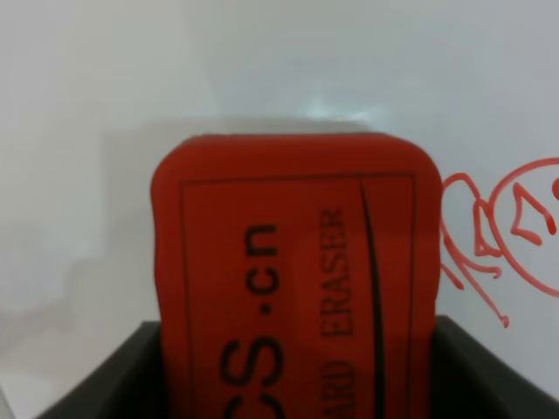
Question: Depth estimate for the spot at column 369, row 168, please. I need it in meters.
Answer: 0.098

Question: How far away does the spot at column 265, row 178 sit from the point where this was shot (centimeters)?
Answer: 9.7

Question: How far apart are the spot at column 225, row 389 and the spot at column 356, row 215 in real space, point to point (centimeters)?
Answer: 4.2

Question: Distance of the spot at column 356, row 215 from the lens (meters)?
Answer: 0.099

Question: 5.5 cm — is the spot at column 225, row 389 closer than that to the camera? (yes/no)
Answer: no

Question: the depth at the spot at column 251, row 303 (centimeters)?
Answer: 10.0

